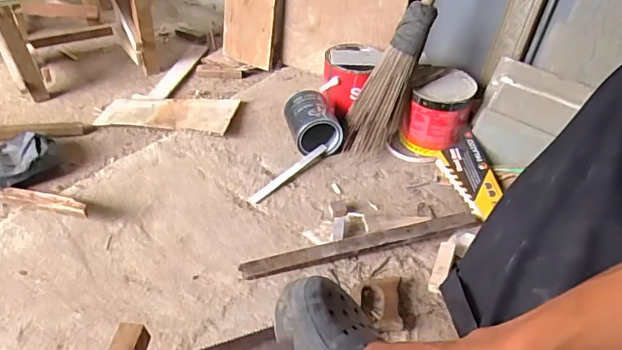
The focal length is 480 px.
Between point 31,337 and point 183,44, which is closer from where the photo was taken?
point 31,337

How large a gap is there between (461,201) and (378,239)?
263 millimetres

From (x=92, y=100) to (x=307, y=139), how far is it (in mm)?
622

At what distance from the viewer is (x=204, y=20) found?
1.74 meters

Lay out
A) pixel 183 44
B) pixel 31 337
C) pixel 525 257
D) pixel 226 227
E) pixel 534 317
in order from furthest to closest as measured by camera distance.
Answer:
pixel 183 44 > pixel 226 227 > pixel 31 337 > pixel 525 257 > pixel 534 317

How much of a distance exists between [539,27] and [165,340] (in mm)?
981

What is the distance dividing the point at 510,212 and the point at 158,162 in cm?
77.7

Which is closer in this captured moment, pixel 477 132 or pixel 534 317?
pixel 534 317

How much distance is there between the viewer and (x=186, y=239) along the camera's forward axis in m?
0.89

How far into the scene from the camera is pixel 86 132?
1159 mm

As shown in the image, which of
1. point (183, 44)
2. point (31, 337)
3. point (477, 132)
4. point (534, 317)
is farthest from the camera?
point (183, 44)

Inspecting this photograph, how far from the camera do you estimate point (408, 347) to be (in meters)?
0.36

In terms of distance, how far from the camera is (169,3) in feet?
5.58

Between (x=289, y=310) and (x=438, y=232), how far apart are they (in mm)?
476

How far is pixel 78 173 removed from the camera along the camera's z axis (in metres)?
1.05

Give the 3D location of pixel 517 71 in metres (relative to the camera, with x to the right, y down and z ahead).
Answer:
(0.458, -0.230, 1.055)

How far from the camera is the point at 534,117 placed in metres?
1.03

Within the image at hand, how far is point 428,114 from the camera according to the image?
1069 mm

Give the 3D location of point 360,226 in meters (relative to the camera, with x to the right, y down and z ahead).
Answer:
(0.099, 0.103, 0.951)

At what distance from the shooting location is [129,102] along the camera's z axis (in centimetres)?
125.9

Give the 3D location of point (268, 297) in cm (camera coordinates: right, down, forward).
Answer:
(-7.2, 21.0, 81.3)

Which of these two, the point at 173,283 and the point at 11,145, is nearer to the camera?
the point at 173,283

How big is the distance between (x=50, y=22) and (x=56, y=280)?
3.361 feet
